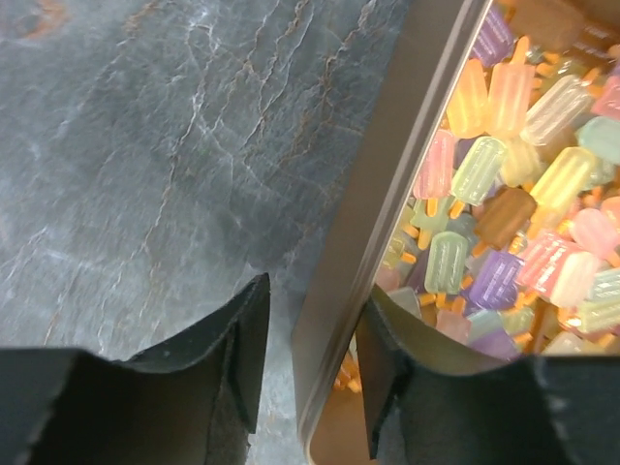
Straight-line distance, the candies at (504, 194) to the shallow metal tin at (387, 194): 0.080 meters.
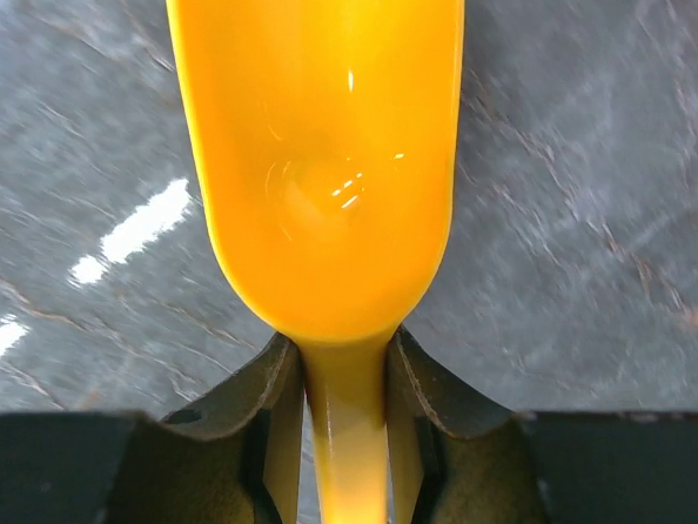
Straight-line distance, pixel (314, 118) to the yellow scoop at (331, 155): 0.010 meters.
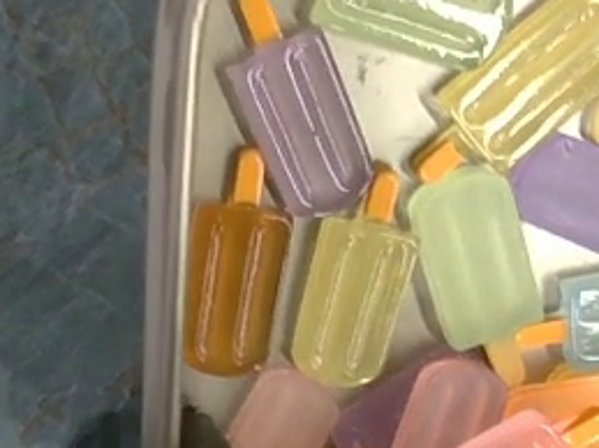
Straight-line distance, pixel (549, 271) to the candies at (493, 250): 0.011 meters.
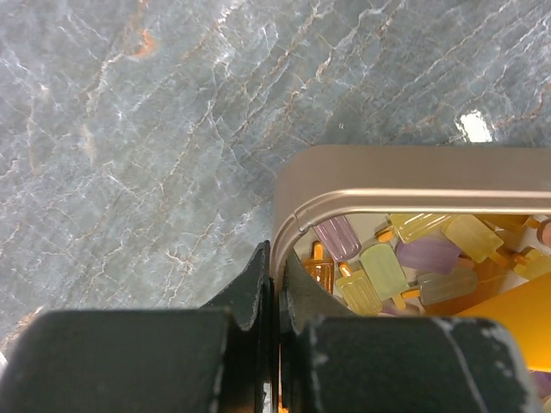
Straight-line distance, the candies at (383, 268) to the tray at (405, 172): 0.078 meters.
